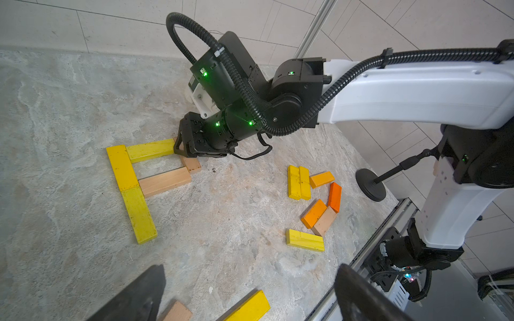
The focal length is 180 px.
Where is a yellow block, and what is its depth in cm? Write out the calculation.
Pixel: (145, 231)
Edges: (131, 188), (148, 240)
Span in pixels = sqrt((148 - 131)**2 + (240 - 188)**2) = 55 px
Actual span ~ 8.7 cm
Distance from the camera = focal length * actual span / span in pixels = 180 * 8.7 / 55 = 28.5 cm
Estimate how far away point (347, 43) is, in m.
0.701
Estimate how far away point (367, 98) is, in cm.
19.8
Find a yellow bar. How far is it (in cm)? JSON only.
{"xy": [116, 152], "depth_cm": 31.8}
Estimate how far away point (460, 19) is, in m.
0.489
